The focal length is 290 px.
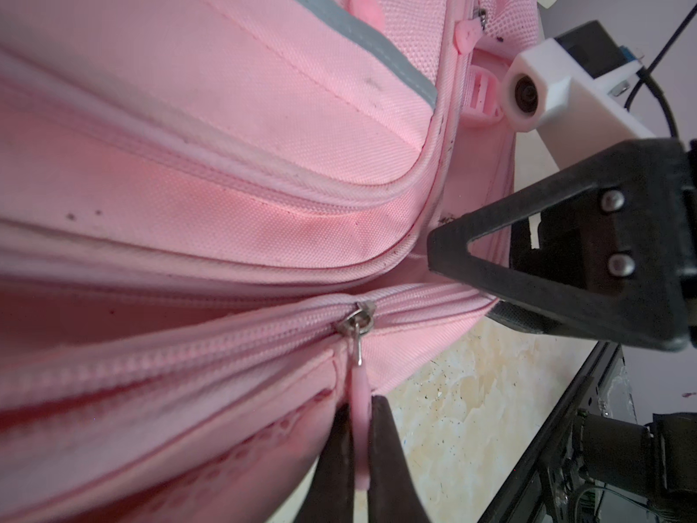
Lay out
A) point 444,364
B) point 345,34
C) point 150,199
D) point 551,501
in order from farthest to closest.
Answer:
point 551,501
point 444,364
point 345,34
point 150,199

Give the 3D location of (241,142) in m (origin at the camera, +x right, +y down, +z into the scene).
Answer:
(-0.027, -0.028, 0.074)

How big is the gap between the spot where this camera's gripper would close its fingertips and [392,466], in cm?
3.1

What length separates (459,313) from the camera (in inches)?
4.59

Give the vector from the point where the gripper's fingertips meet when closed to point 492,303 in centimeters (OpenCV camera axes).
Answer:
(5.5, -3.2, 1.8)

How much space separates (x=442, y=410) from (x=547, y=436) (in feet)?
0.612

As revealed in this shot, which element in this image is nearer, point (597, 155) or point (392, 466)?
point (392, 466)

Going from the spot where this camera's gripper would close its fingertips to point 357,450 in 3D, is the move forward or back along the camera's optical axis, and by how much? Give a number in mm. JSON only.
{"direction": "back", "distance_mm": 18}

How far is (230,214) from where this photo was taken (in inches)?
3.07

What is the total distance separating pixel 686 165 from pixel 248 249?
0.141 meters

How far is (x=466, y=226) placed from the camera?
108mm

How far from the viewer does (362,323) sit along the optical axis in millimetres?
98

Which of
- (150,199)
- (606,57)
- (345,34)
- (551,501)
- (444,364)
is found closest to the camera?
(150,199)

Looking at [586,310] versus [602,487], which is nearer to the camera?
[586,310]

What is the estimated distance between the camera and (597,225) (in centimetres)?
10.3

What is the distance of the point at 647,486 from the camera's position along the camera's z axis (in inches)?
10.72

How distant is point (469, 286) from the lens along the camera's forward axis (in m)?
0.114

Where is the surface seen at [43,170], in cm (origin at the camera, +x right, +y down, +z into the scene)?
(-5.9, -1.7, 5.7)

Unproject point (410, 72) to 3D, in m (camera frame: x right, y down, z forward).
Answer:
(0.024, -0.067, 0.108)

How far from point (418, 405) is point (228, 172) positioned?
0.190m

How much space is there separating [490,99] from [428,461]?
0.714 ft

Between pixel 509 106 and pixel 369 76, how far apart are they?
0.280 feet

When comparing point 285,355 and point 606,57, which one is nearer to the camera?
point 285,355

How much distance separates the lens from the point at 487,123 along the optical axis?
0.151 meters

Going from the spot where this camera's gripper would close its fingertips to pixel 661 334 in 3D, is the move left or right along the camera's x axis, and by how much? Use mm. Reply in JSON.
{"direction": "right", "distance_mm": 90}

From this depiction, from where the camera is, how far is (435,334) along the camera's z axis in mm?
115
